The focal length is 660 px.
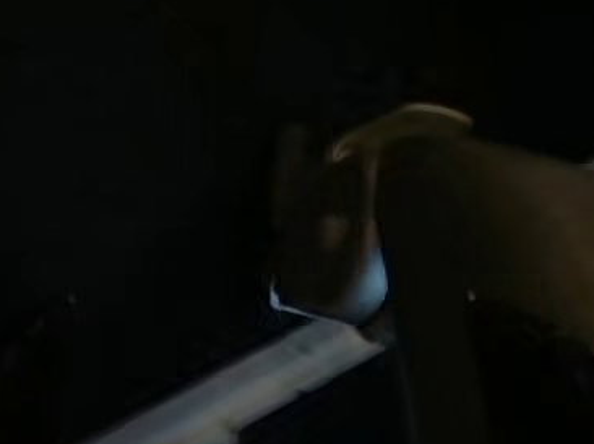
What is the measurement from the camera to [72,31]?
529mm

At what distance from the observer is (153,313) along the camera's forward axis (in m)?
0.561

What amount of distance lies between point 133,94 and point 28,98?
0.280 feet

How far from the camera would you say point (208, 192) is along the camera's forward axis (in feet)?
1.857

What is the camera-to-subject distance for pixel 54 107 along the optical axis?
0.529 meters

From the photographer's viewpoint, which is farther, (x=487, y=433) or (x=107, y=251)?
(x=107, y=251)

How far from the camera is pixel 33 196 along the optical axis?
1.735ft

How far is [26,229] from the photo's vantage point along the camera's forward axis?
52.9cm

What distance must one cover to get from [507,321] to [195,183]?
1.573ft

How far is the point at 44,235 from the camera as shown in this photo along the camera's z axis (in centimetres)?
53.3

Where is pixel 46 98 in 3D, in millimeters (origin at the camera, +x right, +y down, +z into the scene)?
(-205, -102, 527)

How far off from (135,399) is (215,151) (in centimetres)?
22.7

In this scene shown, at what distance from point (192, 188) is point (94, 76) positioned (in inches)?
4.81

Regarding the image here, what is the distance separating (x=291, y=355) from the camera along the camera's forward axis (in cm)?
59.6

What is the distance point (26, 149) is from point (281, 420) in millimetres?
326

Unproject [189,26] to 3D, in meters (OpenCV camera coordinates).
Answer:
(-0.091, -0.164, 0.554)

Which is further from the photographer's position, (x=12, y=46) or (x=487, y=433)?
(x=12, y=46)

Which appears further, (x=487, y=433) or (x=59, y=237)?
(x=59, y=237)

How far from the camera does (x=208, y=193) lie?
56.6cm

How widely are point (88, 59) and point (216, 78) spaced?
0.107m

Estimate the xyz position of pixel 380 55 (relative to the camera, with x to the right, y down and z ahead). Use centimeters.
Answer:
(7.2, -14.7, 59.9)
